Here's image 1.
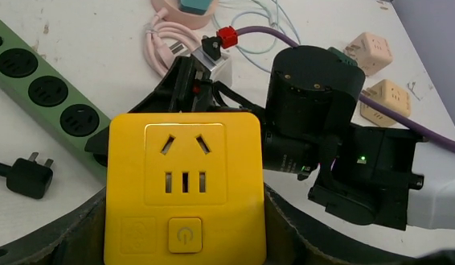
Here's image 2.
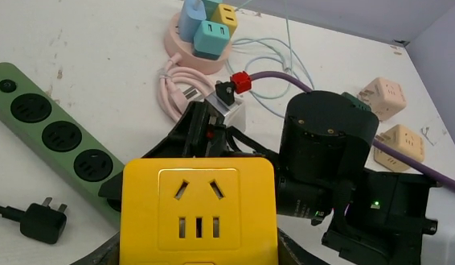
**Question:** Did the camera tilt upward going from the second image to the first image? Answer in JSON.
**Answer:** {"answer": "no"}

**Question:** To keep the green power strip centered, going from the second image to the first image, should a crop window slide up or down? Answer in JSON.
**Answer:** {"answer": "up"}

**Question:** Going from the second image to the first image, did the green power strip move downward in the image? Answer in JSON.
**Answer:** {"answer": "no"}

